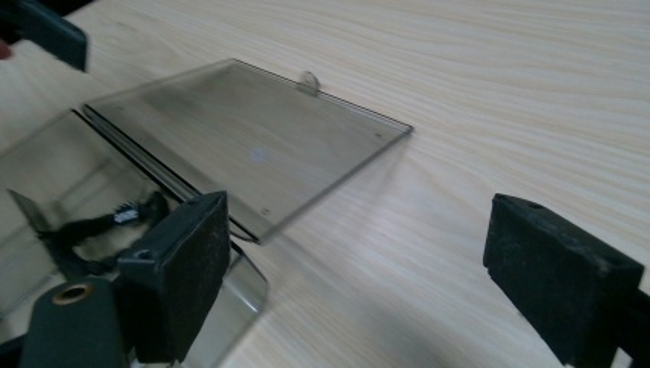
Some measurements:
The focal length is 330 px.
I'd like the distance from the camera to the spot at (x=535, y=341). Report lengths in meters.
I'd say 0.131 m.
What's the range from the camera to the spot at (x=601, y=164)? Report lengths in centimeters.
I'd say 17.0 cm.
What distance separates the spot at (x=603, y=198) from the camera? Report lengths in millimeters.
Maybe 159 mm.
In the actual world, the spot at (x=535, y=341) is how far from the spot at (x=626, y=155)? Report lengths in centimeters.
About 11.3 cm.
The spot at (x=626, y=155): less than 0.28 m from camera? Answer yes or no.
Yes
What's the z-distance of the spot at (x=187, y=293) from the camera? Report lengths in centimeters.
It's 6.7 cm away.
